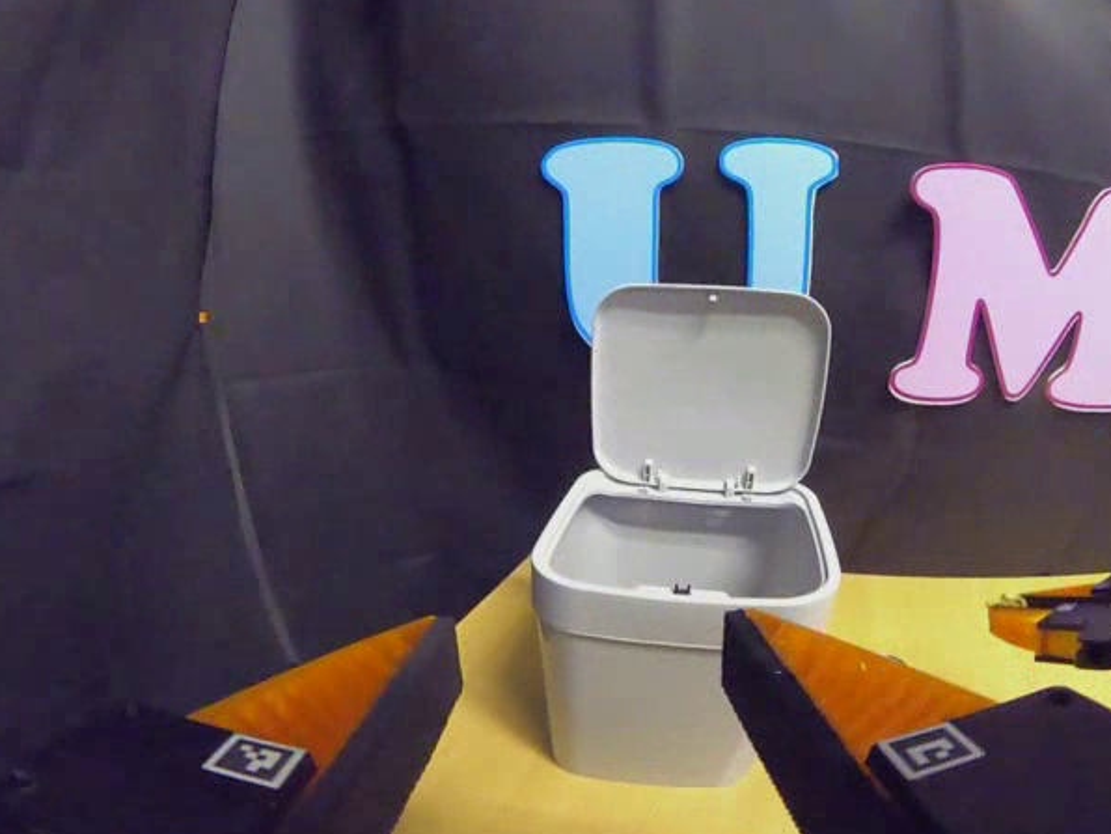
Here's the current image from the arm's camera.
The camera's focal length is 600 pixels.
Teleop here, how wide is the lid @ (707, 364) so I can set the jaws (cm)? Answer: Roughly 20.4 cm.
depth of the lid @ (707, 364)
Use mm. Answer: Roughly 497 mm.
